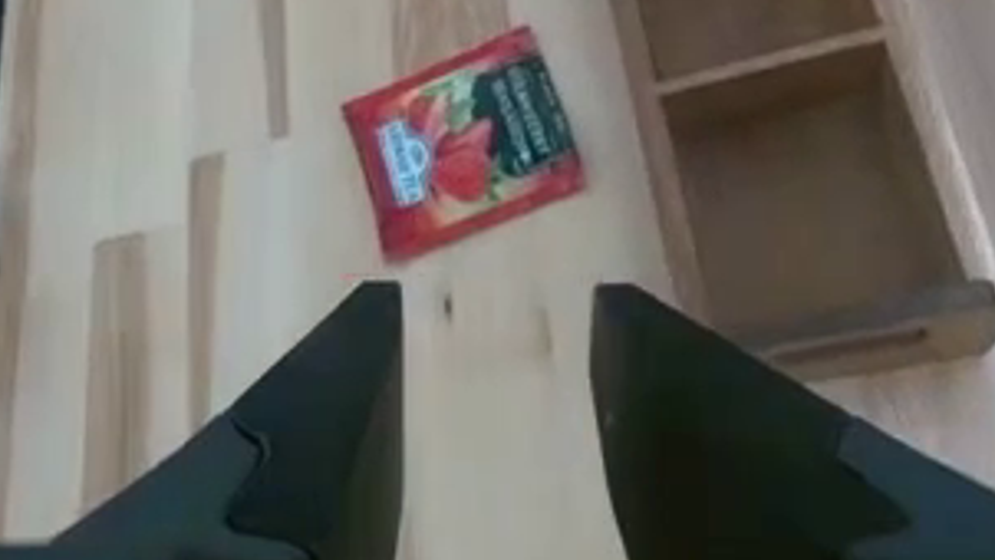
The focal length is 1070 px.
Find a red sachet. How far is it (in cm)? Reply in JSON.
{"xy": [462, 133], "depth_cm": 37.8}
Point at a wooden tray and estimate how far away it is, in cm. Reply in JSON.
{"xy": [828, 245], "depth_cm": 31.7}
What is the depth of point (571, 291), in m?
0.347
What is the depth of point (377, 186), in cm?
38.2
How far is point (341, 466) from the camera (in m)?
0.067
